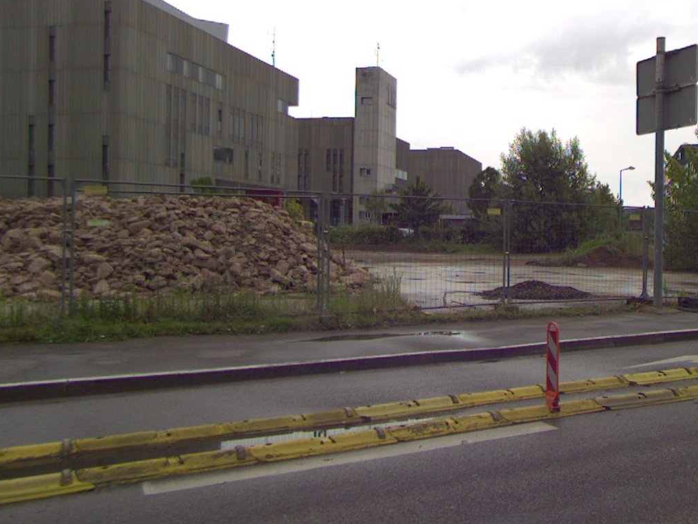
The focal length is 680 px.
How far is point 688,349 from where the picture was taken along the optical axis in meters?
8.50

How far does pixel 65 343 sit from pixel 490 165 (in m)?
49.3

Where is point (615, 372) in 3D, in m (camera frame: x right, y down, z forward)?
(2.80, 1.12, 6.79)

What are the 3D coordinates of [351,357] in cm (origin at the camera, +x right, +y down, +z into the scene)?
(5, 108, 814)

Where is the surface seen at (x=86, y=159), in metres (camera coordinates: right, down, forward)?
(-25.31, -9.74, 71.35)

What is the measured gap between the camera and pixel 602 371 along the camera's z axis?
712 centimetres

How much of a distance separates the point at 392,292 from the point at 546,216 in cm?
3372

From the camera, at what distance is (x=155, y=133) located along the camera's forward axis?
7539cm

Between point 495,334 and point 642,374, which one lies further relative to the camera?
point 495,334

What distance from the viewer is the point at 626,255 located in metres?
30.2

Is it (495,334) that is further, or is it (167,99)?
(167,99)

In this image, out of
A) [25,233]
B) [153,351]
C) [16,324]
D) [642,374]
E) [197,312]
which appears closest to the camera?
[642,374]

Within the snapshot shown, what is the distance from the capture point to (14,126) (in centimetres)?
7426

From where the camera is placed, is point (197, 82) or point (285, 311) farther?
point (197, 82)

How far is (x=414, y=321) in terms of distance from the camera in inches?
422

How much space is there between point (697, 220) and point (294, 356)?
24.7 metres

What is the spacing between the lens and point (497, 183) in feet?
159

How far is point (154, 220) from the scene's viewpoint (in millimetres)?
17097

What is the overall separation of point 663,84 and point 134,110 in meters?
66.7

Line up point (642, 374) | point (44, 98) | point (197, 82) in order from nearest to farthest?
point (642, 374) → point (44, 98) → point (197, 82)

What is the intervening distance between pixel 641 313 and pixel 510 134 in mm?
38113

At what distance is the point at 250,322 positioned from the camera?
32.8ft

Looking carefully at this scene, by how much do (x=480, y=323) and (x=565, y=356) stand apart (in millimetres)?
4912
